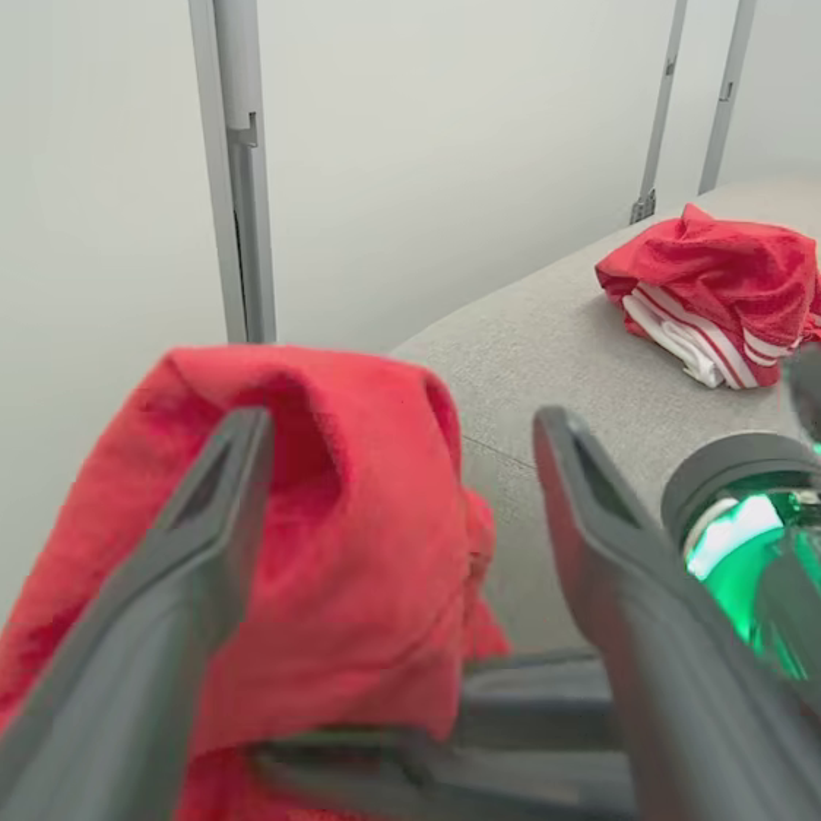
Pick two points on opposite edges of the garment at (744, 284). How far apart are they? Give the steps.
True span: about 13.3 cm
Edge pixels: (651, 340), (813, 244)
Span in pixels = sqrt((813 - 651)^2 + (340 - 244)^2) = 188 px
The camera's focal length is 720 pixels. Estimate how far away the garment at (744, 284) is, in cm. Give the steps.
Depth = focal length * true span / span in pixels = 720 * 13.3 / 188 = 50.9 cm
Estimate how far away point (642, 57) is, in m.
1.352
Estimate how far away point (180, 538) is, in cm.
8.4
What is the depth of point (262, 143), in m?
0.729
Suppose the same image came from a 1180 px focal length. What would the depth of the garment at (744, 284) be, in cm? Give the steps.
Depth = focal length * true span / span in pixels = 1180 * 13.3 / 188 = 83.5 cm
